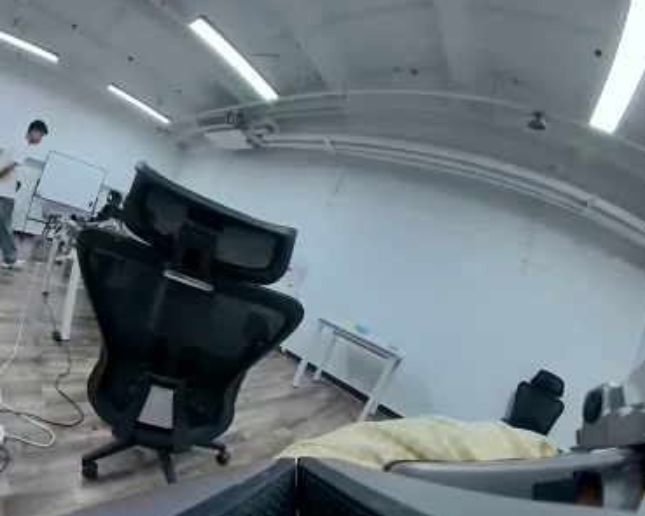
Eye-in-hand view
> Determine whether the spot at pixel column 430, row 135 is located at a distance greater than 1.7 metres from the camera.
Yes.
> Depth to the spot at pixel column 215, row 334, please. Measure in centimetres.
53.9 centimetres.
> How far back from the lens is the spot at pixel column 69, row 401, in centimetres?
81.2 centimetres.
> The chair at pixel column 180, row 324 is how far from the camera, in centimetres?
50.7 centimetres.
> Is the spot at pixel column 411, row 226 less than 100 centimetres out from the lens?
No.
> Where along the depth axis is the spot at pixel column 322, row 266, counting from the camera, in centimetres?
331.1 centimetres.
